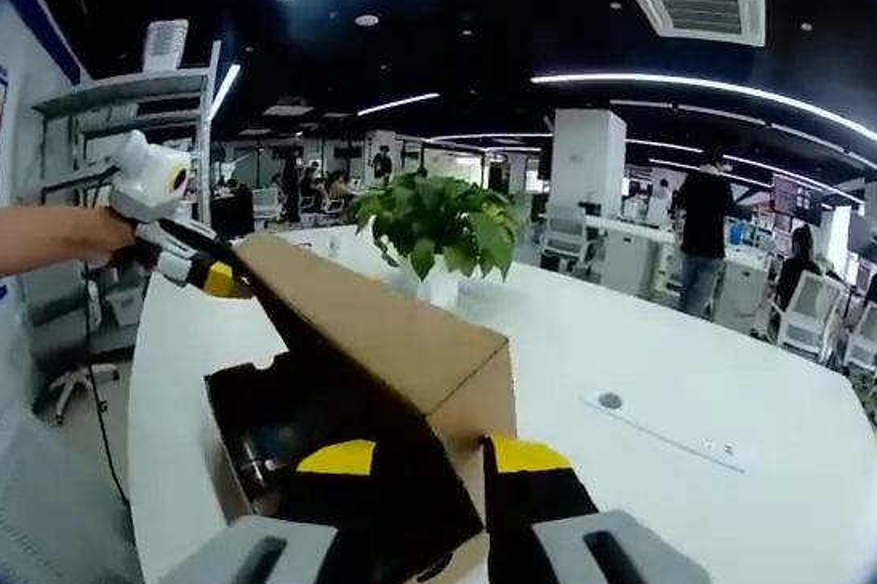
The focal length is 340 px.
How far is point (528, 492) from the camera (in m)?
0.074
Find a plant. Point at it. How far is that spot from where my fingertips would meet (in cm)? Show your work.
Where the fingertips would meet: at (459, 429), depth ≈ 12.8 cm
Plant: at (453, 218), depth ≈ 65.5 cm
Forward = object depth - fingertip depth = 65.5 - 12.8 = 52.7 cm
Right of the fingertips ≈ 3.2 cm
Down from the fingertips ≈ -20.1 cm
Straight-line distance = √(forward² + right² + down²) = √(52.7² + 3.2² + (-20.1)²) = 56.5 cm
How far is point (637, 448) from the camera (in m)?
0.334
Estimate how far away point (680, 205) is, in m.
2.051
